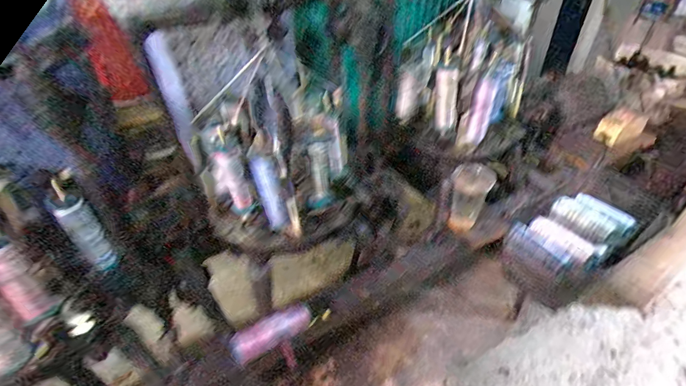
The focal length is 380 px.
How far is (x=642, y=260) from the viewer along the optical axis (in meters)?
1.25

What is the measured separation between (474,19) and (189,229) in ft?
2.31

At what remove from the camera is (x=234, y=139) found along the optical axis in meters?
0.66

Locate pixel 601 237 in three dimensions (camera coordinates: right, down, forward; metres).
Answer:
(0.573, 0.099, 0.846)

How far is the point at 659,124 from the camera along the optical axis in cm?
202.4

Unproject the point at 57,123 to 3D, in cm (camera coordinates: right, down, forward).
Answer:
(-45.0, -10.9, 60.3)

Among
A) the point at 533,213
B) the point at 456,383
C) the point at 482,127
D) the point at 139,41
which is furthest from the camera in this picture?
the point at 456,383

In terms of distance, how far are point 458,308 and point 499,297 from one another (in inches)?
6.11

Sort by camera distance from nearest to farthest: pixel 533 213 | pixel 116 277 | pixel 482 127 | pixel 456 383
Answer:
pixel 116 277, pixel 482 127, pixel 533 213, pixel 456 383

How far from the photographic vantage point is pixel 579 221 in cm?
89.5

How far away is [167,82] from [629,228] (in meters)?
1.06

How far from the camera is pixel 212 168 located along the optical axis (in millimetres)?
677

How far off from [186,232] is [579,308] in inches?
53.22

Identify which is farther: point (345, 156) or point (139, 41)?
point (345, 156)

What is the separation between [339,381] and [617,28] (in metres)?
2.52

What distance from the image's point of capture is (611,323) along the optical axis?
131.8 centimetres

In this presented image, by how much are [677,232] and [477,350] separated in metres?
0.72

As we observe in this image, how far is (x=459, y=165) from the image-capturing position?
84.2 cm

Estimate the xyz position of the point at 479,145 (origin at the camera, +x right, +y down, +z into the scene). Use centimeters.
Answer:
(30.1, -10.5, 84.1)

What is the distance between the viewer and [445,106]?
2.760 ft

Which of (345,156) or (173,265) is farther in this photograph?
(345,156)

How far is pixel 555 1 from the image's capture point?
5.765 ft

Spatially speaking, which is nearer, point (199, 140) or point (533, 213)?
point (199, 140)
